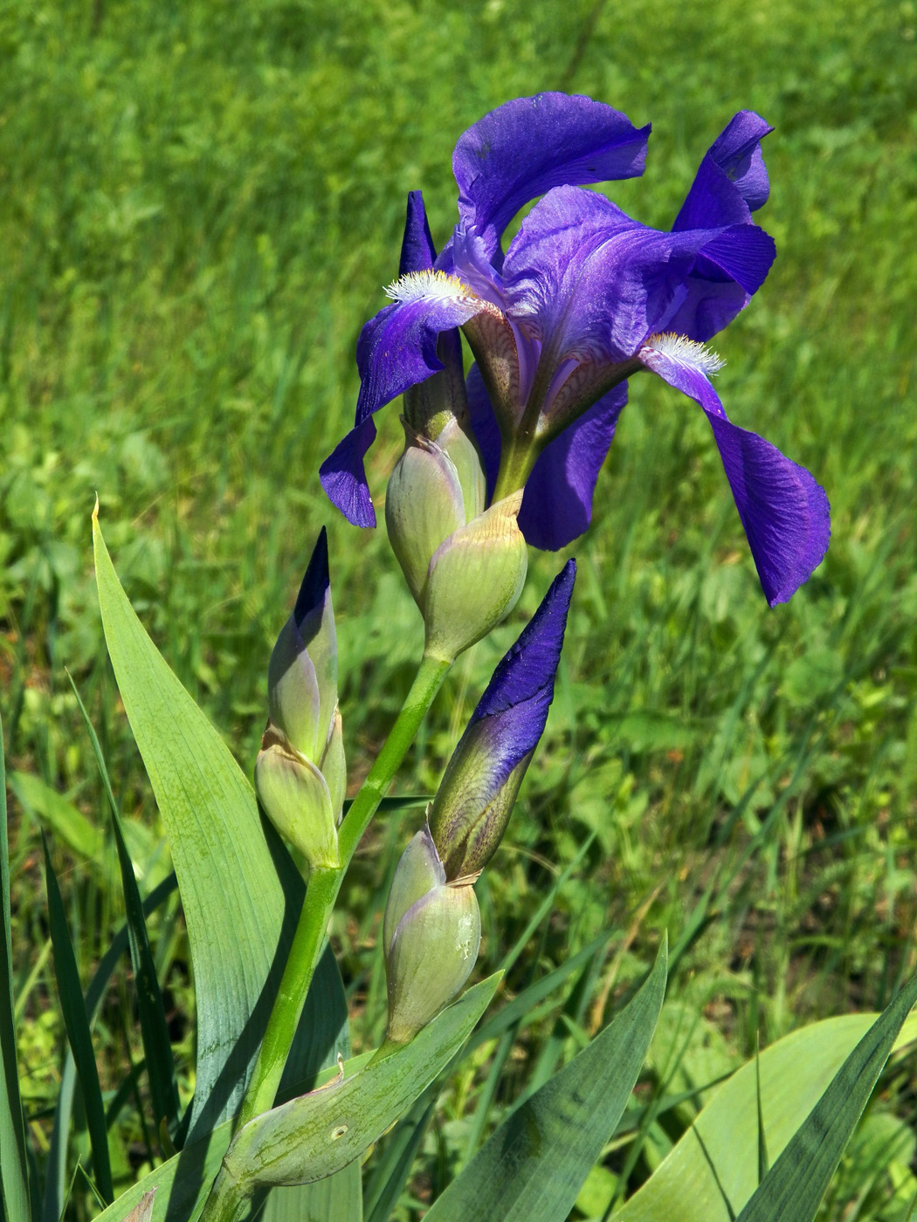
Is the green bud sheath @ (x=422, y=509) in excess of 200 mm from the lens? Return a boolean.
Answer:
True
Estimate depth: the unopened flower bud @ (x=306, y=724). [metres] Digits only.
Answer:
0.340
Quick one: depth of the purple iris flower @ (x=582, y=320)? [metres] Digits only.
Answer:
0.344
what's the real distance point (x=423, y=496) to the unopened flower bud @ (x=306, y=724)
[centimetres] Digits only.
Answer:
5.2
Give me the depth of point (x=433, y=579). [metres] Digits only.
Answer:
0.330
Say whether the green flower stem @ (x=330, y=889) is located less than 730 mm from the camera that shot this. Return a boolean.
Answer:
True
